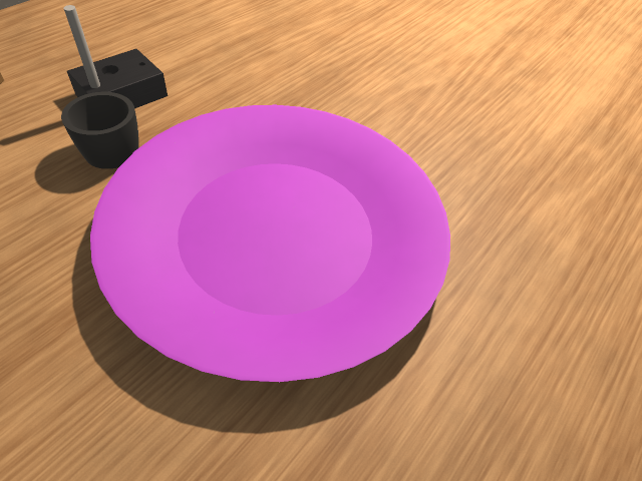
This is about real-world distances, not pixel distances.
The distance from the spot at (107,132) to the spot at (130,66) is 4 inches.
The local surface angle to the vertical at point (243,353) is 65°.
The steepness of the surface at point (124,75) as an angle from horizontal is 0°.
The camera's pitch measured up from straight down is 38°.
